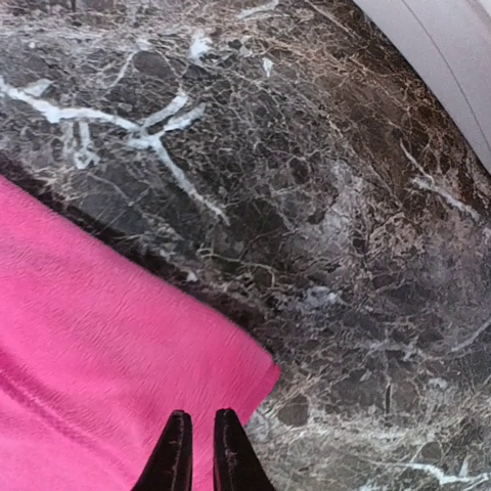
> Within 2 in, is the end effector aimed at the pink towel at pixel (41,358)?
No.
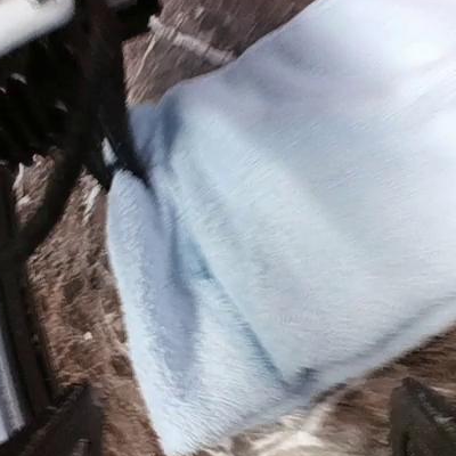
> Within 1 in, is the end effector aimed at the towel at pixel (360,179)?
No.
